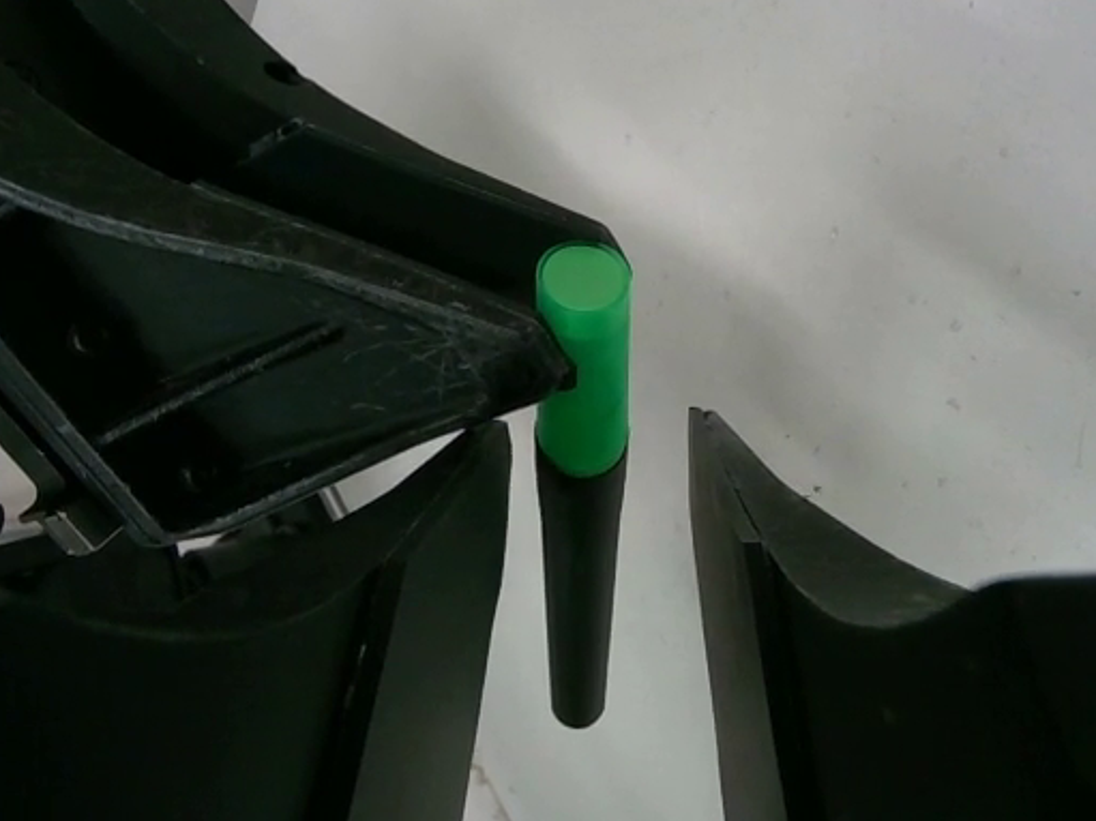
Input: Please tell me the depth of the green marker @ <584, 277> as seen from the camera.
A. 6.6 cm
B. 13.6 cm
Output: B. 13.6 cm
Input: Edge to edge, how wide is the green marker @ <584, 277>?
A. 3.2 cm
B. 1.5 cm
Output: B. 1.5 cm
